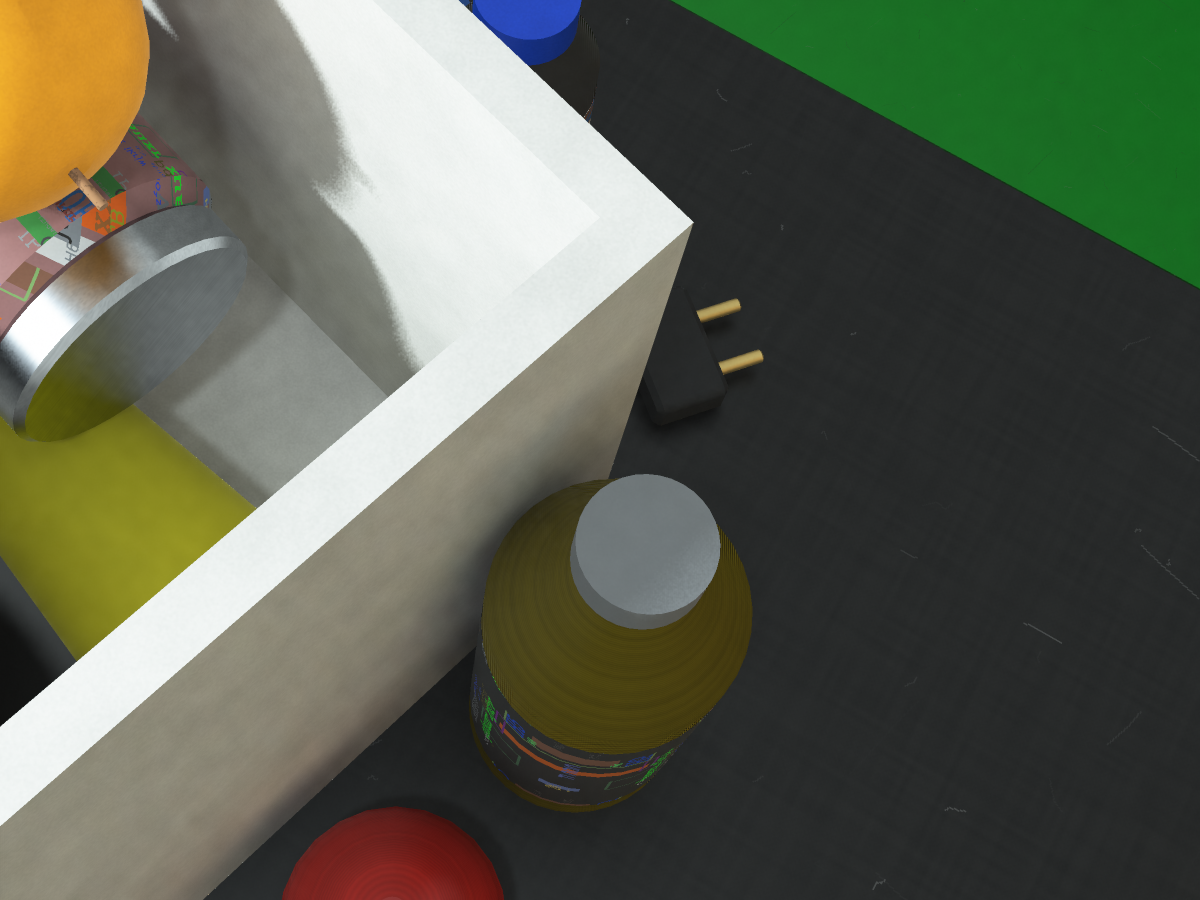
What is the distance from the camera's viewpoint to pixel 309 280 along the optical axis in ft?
1.688

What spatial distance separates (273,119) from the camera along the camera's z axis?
434 mm

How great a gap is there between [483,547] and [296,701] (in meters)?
0.059

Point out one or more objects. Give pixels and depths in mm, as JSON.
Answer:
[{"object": "plug", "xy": [688, 361], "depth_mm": 541}]

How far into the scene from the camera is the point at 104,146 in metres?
0.369

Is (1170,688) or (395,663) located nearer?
(395,663)

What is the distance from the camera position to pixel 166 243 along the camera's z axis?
40.9 cm

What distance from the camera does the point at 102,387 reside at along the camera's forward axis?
439mm

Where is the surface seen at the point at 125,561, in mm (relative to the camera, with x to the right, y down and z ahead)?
(-123, 29, 443)

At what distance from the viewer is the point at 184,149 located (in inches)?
20.47

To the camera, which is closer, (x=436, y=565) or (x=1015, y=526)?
(x=436, y=565)

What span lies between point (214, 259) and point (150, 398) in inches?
4.62

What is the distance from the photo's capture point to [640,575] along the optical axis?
349mm

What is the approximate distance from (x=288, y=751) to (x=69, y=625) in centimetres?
7.7

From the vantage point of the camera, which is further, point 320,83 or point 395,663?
point 395,663

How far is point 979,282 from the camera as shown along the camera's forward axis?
577 millimetres

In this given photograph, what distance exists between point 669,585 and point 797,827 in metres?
0.188

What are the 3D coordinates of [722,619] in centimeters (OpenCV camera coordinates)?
(2.8, 3.8, 38.5)
